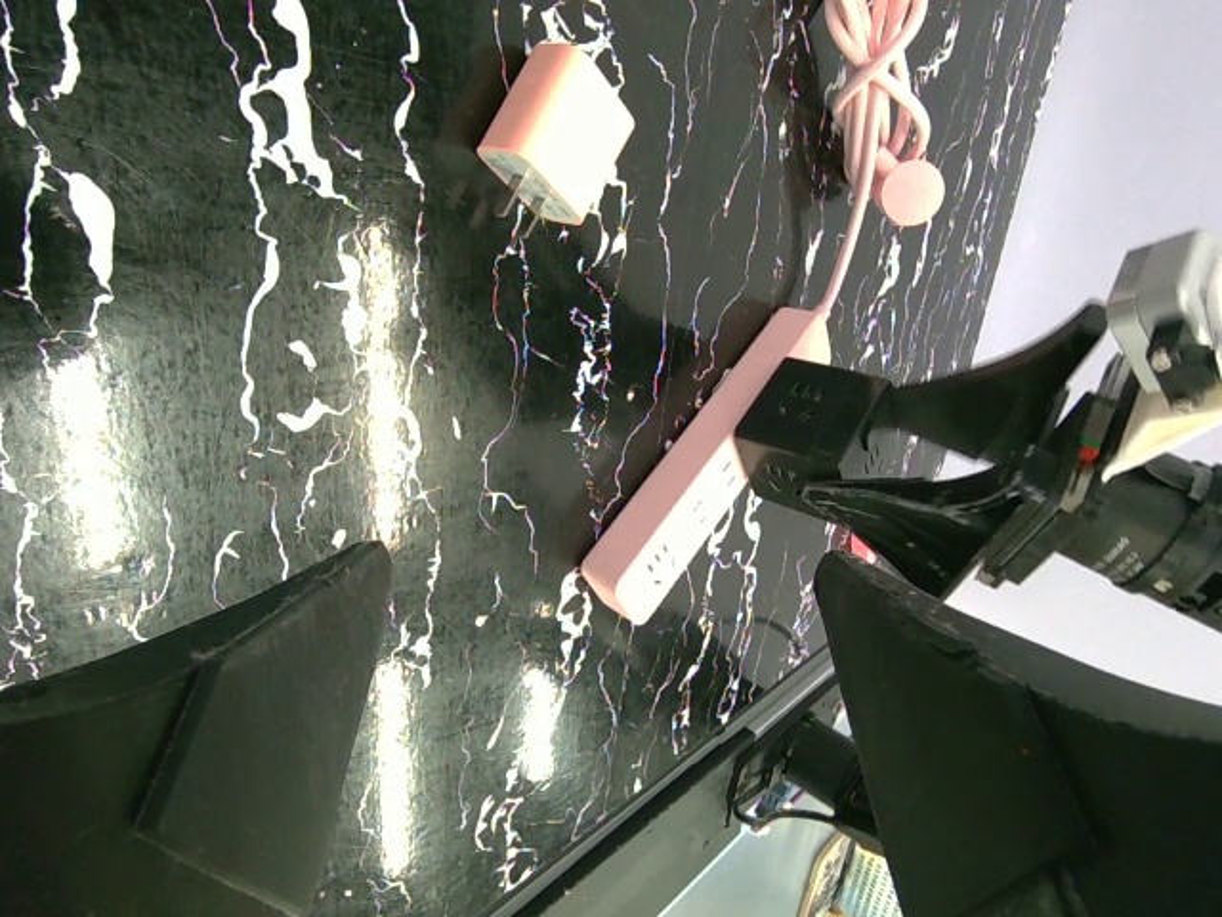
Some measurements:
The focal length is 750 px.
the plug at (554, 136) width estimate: 4 centimetres
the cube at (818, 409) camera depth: 37 centimetres
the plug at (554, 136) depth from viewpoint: 24 centimetres
